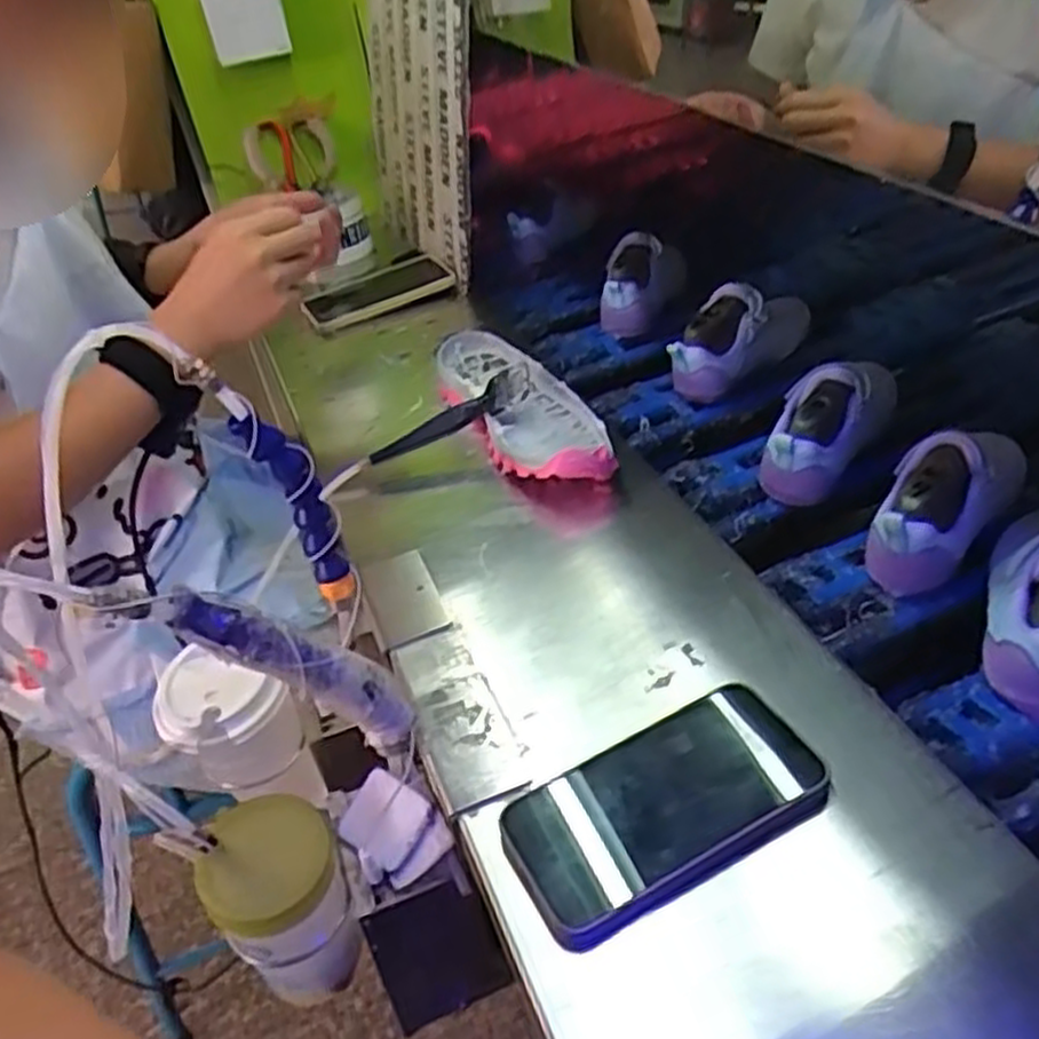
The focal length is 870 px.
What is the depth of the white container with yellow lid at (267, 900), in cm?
52.8
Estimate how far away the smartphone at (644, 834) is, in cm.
45.1
